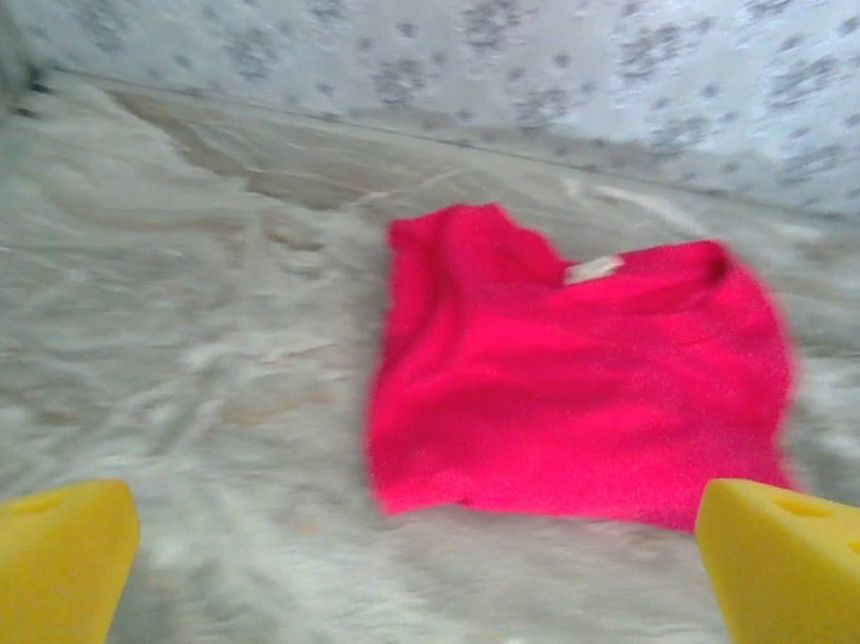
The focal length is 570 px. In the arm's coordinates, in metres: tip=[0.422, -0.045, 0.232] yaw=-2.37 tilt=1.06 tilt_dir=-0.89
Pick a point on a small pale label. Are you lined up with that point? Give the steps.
Small pale label: pixel (595, 268)
Where the gripper would land, going straight down: (343, 624)
Error right in the image ≈ 0.140 m
Error up in the image ≈ 0.191 m
Image right, in the arm's axes = (cos(yaw), sin(yaw)) = (cos(-2.37), sin(-2.37)) = (-0.717, -0.697)
Image up, in the arm's axes = (-sin(yaw), cos(yaw)) = (0.697, -0.717)
Move = error right · image right + error up · image up = 0.140 · (-0.717, -0.697) + 0.191 · (0.697, -0.717) = (0.033, -0.235) m
Target = tip + move = (0.422, -0.045) + (0.033, -0.235) = (0.455, -0.280) m
Distance to move = √(0.033² + (-0.235)²) = 0.237 m
Lined up (within 0.02 m)? 0.237 ≥ 0.02, so no
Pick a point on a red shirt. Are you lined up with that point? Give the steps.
Red shirt: pixel (573, 372)
Where the gripper would land, going straight down: (343, 624)
Error right in the image ≈ 0.114 m
Error up in the image ≈ 0.119 m
Image right, in the arm's axes = (cos(yaw), sin(yaw)) = (cos(-2.37), sin(-2.37)) = (-0.717, -0.697)
Image up, in the arm's axes = (-sin(yaw), cos(yaw)) = (0.697, -0.717)
Move = error right · image right + error up · image up = 0.114 · (-0.717, -0.697) + 0.119 · (0.697, -0.717) = (0.001, -0.165) m
Target = tip + move = (0.422, -0.045) + (0.001, -0.165) = (0.423, -0.210) m
Distance to move = √(0.001² + (-0.165)²) = 0.165 m
Lined up (within 0.02 m)? 0.165 ≥ 0.02, so no
